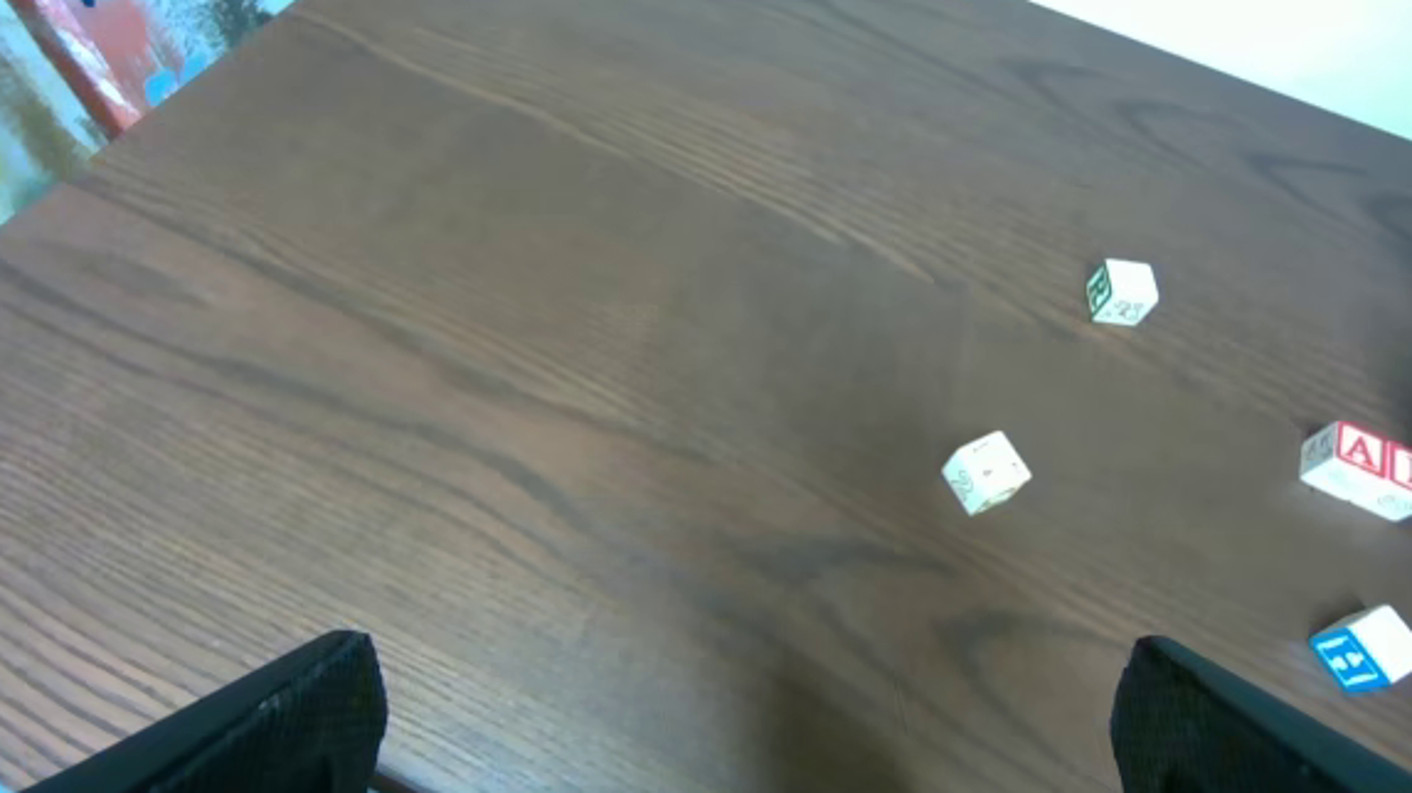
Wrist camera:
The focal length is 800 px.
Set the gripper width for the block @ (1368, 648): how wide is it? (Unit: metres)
Approximately 0.043 m.

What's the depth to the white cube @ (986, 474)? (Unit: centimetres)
It's about 42.5 cm away.

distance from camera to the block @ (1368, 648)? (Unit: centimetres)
It's roughly 39.6 cm from the lens.

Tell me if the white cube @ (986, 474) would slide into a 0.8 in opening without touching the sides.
No

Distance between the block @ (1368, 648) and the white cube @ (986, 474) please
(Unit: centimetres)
Around 20.4 cm, point to point.

